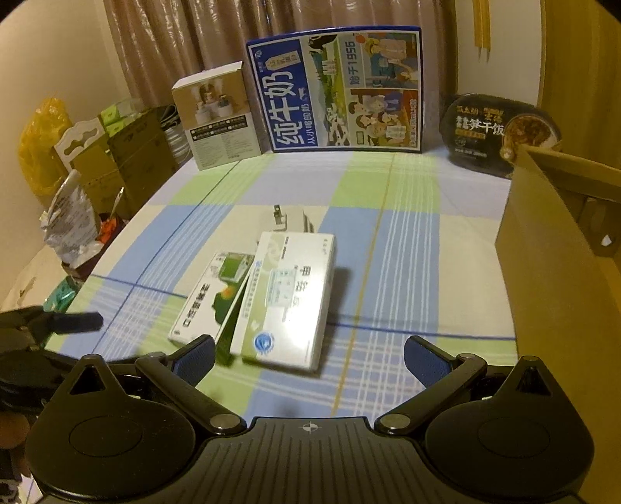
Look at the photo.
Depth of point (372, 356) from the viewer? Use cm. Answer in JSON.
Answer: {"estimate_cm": 23.2}
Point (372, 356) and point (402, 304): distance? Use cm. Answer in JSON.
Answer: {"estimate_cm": 6.0}
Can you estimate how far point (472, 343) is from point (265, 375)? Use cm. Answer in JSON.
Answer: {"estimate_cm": 18.3}
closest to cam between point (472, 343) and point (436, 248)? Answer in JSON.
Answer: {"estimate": "point (472, 343)"}
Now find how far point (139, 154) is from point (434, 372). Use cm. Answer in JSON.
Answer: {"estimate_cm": 126.6}
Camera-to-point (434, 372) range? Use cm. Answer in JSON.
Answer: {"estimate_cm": 9.7}
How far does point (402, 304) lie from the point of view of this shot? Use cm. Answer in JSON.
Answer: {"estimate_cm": 26.1}
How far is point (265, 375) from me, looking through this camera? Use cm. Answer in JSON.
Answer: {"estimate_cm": 23.4}
